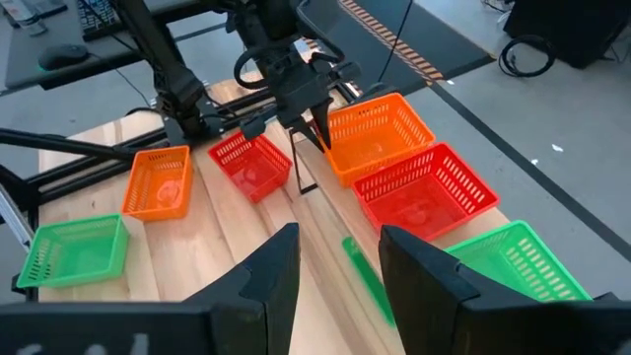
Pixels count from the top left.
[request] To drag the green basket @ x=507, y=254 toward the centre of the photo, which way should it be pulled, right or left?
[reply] left
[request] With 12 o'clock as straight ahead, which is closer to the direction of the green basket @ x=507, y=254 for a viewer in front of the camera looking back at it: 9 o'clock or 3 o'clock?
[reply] 9 o'clock
